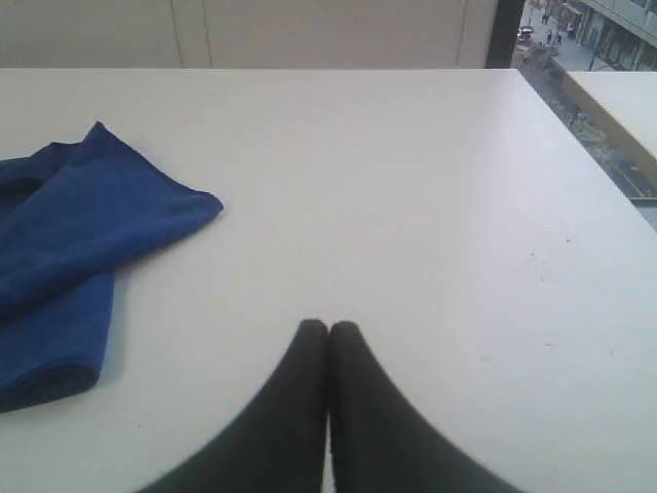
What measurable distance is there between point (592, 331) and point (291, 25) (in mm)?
733

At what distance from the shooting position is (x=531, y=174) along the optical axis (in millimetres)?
481

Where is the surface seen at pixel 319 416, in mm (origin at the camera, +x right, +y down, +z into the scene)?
(-1, 30, 80)

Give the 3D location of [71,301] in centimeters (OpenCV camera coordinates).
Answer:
(-16.5, 4.9, 32.9)

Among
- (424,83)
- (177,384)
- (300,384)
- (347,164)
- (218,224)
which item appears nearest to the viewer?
(300,384)

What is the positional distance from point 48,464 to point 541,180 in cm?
43.3

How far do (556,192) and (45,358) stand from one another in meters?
0.416

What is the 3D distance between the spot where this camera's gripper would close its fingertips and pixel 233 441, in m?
0.052

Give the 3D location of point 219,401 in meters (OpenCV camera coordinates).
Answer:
(-0.059, 0.096, 0.279)

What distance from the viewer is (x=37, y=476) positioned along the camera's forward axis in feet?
0.800

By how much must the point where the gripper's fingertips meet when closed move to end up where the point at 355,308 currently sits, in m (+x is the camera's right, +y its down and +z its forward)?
(0.020, 0.024, 0.218)

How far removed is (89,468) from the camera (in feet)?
0.813

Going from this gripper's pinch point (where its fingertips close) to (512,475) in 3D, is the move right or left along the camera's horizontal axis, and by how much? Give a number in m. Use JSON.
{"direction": "right", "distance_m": 0.091}

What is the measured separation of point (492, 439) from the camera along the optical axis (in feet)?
0.868

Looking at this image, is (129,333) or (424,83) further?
(424,83)

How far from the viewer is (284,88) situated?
648mm

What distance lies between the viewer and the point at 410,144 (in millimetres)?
527

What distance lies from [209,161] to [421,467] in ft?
1.489

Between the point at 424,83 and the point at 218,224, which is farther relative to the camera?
the point at 424,83

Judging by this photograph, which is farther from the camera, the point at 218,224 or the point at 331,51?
the point at 331,51

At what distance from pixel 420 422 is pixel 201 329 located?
0.863ft

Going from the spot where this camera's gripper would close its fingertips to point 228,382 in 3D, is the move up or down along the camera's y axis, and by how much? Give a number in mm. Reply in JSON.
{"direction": "down", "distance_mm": 57}

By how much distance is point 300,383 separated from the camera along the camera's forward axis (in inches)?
3.40

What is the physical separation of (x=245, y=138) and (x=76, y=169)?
0.541 ft

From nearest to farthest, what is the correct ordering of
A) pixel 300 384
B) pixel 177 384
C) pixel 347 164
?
1. pixel 300 384
2. pixel 177 384
3. pixel 347 164

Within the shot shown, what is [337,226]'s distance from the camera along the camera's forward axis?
1.349 ft

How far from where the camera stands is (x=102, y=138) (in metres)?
0.477
